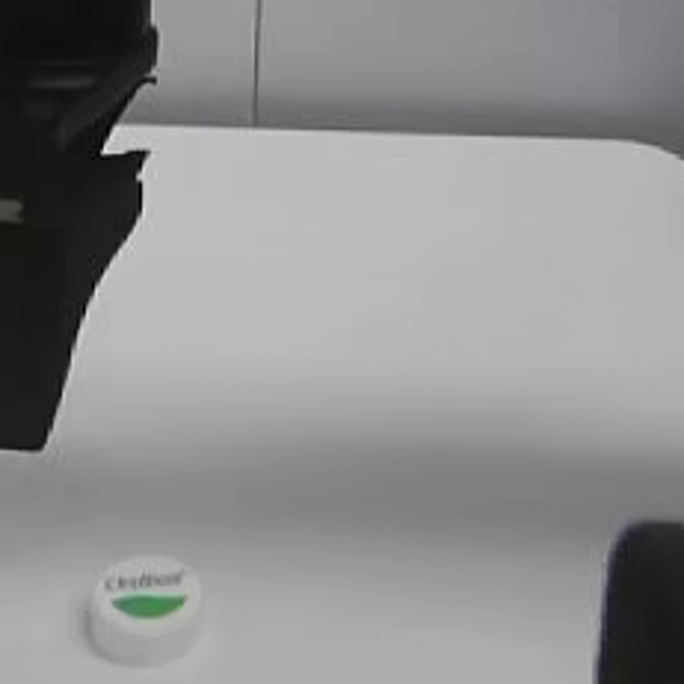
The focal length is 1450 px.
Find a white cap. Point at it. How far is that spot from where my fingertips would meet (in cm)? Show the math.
Where the fingertips would meet: at (193, 636), depth ≈ 12.0 cm
White cap: at (143, 608), depth ≈ 40.7 cm
Forward = object depth - fingertip depth = 40.7 - 12.0 = 28.7 cm
Right of the fingertips ≈ -0.7 cm
Down from the fingertips ≈ 7.7 cm
Distance = √(forward² + right² + down²) = √(28.7² + (-0.7)² + 7.7²) = 29.7 cm
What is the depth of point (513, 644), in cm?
41.0
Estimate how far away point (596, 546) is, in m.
0.45
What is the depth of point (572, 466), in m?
0.48
